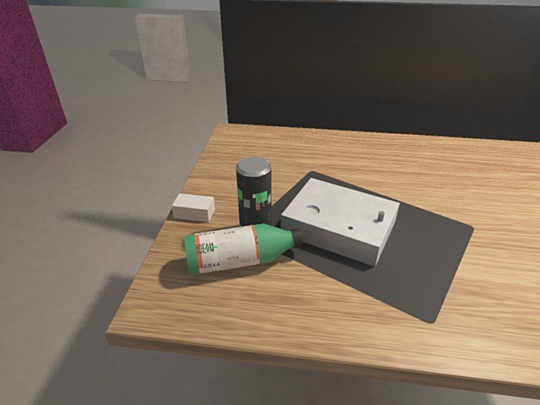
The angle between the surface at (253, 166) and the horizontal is 0 deg.
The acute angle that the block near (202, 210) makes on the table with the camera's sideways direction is 10 deg.
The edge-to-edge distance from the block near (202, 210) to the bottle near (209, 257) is 0.08 metres.
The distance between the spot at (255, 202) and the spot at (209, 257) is 0.11 metres.
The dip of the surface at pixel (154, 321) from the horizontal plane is 0 deg.
